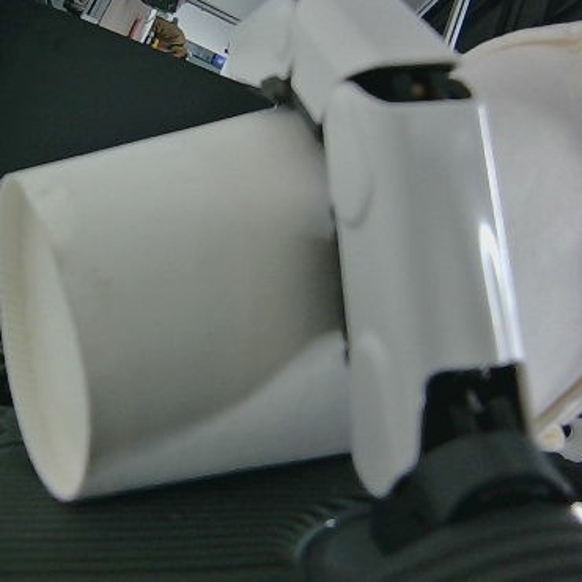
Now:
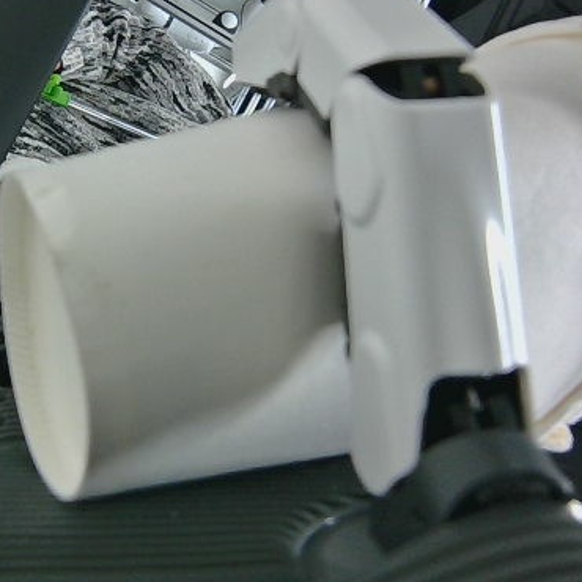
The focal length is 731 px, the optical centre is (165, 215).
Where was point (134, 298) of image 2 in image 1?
moved
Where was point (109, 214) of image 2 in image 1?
moved
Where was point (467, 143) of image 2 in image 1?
moved
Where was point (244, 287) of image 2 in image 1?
moved
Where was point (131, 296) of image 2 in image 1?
moved
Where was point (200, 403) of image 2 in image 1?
moved
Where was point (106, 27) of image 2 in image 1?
hidden
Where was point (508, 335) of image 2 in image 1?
on the gripper
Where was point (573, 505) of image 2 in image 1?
on the gripper
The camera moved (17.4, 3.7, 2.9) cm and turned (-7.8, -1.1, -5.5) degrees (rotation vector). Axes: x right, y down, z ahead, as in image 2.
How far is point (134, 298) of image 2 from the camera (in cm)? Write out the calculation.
Same point in image 1: it moved, so can't triangulate
Depth by eye: about 10.2 cm
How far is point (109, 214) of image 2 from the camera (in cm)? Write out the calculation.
Same point in image 1: it moved, so can't triangulate
Depth by eye: about 10.7 cm
